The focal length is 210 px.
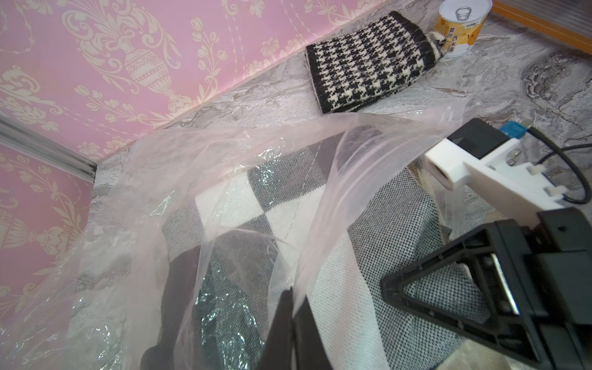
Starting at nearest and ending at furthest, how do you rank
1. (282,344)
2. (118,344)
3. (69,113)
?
(282,344) < (118,344) < (69,113)

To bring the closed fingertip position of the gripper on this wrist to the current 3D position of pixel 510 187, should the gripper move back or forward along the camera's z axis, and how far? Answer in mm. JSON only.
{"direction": "forward", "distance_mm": 45}

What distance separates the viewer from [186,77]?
20.27 inches

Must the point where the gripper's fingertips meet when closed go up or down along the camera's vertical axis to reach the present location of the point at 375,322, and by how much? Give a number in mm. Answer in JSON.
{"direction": "down", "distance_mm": 62}

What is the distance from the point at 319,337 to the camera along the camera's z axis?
0.067m

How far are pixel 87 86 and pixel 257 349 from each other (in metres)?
0.605

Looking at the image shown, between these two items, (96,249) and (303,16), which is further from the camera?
(303,16)

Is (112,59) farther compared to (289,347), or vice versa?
(112,59)

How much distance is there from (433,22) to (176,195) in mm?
649

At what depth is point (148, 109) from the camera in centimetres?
54.2

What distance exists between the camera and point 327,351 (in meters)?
0.183

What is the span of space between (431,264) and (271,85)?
0.475 m

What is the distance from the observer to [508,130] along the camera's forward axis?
0.156m

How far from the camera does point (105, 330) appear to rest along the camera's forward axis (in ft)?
1.131

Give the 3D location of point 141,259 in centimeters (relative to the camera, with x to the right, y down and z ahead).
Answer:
(-28.6, 13.7, 38.8)

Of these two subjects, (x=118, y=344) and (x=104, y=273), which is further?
(x=104, y=273)

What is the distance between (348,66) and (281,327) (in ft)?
1.410

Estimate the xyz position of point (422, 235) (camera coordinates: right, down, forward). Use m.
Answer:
(0.124, 0.048, 0.200)

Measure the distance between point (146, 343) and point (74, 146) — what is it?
1.740ft

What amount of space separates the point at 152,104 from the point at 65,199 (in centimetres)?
30.9

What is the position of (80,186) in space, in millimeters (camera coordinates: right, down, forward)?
(-585, 12, 565)

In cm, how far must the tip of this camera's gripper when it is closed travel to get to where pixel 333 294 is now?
12.2

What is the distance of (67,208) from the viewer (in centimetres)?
51.5

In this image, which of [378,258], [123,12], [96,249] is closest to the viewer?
[378,258]

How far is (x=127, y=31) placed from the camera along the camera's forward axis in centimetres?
41.3

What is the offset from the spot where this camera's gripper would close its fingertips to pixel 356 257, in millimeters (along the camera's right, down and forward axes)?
(60, 18, 104)

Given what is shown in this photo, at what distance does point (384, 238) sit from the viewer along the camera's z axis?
20.4 cm
